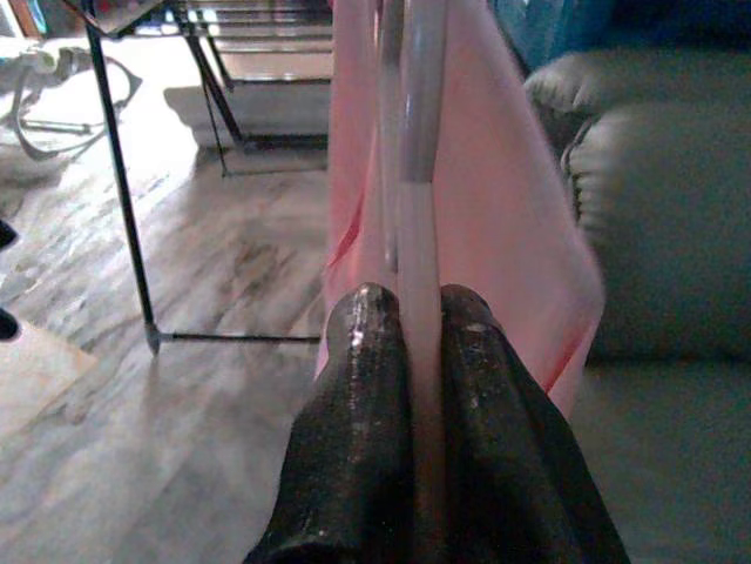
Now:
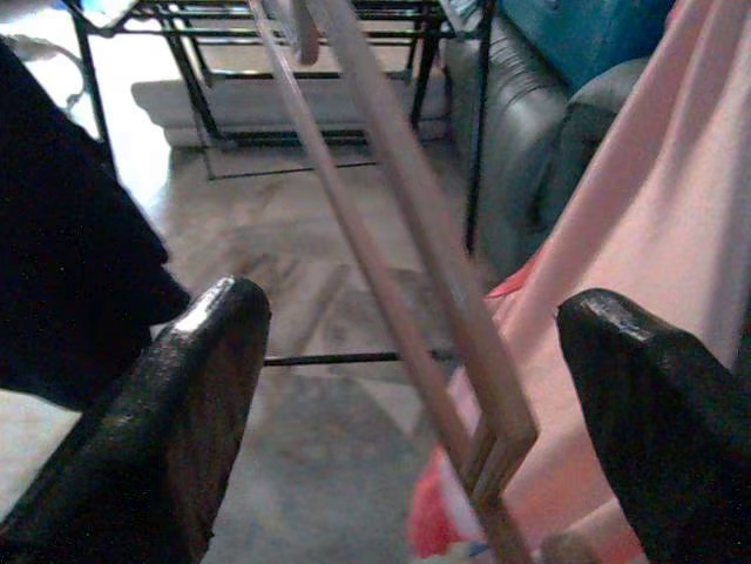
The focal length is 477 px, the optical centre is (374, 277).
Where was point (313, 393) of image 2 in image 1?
[291, 369]
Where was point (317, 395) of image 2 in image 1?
[294, 372]
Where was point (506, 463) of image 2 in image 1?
moved
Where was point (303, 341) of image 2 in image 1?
[290, 323]
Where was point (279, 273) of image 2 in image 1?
[277, 261]
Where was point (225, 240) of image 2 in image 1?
[234, 230]
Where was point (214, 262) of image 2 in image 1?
[221, 250]
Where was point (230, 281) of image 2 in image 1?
on the gripper
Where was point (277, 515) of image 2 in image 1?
[242, 472]
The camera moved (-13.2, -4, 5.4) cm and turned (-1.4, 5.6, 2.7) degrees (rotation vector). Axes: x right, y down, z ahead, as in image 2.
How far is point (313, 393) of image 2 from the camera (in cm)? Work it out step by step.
Same point in image 1: (291, 369)
Lens distortion: small
Without the rotation = (291, 369) rotated by (1.4, -5.6, -2.7) degrees = (247, 364)
Parallax in x = 247 - 313 = -66 px
Pixels from centre = 247 - 374 = -127 px
Depth = (focal length · move right - pixels from centre · move ahead) / parallax = (477 · (-13.2) - (-127) · 5.4) / (-66) = (-6296.4 - (-685.8)) / (-66) = -5610.6 / (-66) = 85.0 cm
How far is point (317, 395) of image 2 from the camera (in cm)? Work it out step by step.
Same point in image 1: (294, 372)
Lens distortion: small
Without the rotation = (294, 372) rotated by (1.4, -5.6, -2.7) degrees = (250, 367)
Parallax in x = 250 - 317 = -67 px
Pixels from centre = 250 - 374 = -124 px
Depth = (focal length · move right - pixels from centre · move ahead) / parallax = (477 · (-13.2) - (-124) · 5.4) / (-67) = (-6296.4 - (-669.6)) / (-67) = -5626.8 / (-67) = 84.0 cm
